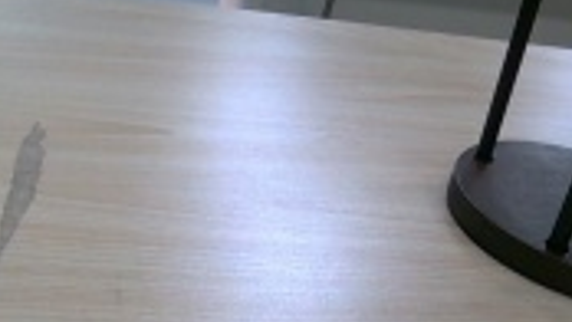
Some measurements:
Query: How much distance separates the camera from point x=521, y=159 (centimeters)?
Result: Approximately 30.6 centimeters.
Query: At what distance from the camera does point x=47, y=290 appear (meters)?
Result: Approximately 0.195 meters.
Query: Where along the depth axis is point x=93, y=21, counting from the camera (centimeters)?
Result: Approximately 41.2 centimeters.
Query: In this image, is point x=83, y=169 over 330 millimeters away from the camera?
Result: No.
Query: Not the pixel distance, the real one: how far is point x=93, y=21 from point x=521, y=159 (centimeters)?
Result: Approximately 24.6 centimeters.
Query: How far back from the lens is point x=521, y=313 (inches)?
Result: Approximately 8.9 inches.
